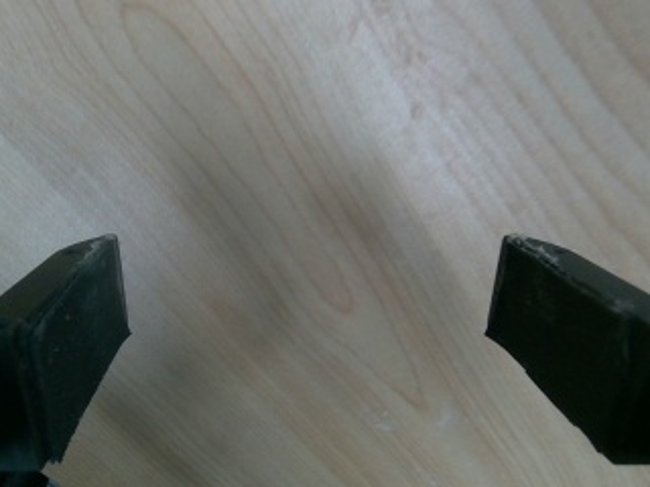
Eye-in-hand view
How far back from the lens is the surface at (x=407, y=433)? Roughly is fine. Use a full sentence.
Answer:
In this image, the depth of the surface at (x=407, y=433) is roughly 16 cm.
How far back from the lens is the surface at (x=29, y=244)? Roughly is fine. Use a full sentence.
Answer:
In this image, the depth of the surface at (x=29, y=244) is roughly 12 cm.
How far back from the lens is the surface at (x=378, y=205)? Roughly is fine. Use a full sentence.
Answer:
In this image, the depth of the surface at (x=378, y=205) is roughly 13 cm.
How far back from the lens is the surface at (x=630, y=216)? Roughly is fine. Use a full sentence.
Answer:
In this image, the depth of the surface at (x=630, y=216) is roughly 14 cm.
